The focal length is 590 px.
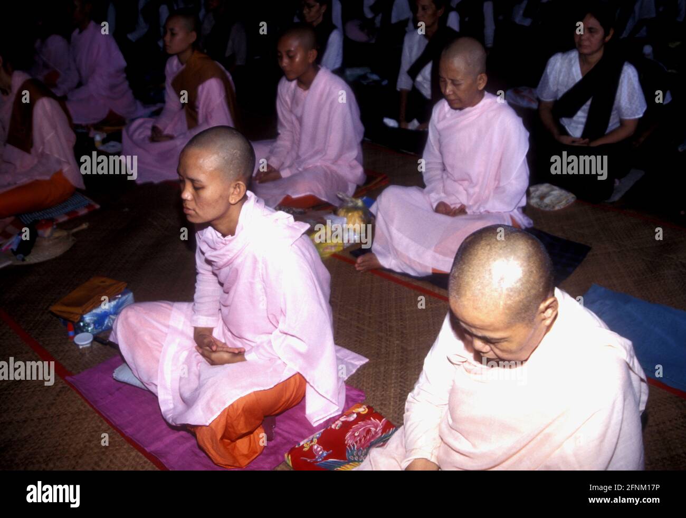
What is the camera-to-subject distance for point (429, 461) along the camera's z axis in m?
2.09

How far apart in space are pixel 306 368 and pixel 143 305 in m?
0.96

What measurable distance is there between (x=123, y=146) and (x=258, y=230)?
385 cm

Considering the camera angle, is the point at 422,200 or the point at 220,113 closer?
the point at 422,200

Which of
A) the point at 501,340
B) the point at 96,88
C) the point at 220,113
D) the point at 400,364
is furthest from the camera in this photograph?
the point at 96,88

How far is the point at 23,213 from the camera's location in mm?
4984

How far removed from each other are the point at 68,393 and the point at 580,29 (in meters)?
4.51

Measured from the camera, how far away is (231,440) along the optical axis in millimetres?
2705

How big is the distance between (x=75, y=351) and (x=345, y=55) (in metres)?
6.09

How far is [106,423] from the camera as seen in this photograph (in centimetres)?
309

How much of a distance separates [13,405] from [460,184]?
10.1ft

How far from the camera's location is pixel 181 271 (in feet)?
14.2

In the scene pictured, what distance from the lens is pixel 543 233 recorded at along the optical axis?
4500mm

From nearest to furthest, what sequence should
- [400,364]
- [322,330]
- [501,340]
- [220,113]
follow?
1. [501,340]
2. [322,330]
3. [400,364]
4. [220,113]

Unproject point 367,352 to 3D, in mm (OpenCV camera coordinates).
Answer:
(141, 550, 3488)

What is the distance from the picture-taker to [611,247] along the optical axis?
4.36m

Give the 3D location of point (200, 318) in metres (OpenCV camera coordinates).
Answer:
(-0.72, 0.30, 3.02)

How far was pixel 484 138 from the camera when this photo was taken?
155 inches

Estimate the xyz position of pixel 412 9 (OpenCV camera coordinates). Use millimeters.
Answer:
(716, -2553, 6082)

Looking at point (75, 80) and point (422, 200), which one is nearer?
point (422, 200)

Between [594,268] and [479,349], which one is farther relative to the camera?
[594,268]

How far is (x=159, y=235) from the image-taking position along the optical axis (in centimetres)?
480

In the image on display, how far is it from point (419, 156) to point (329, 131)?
131cm
